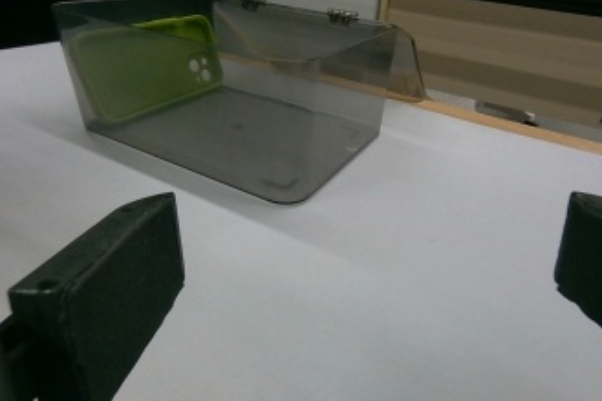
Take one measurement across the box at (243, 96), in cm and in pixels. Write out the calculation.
True size ≈ 25.6 cm
Edge pixels: (68, 68), (380, 118)
Size in the image = √((380 - 68)² + (118 - 68)²) = 316 px
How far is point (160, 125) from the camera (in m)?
0.290
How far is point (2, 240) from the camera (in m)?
0.219
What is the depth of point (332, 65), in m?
0.241
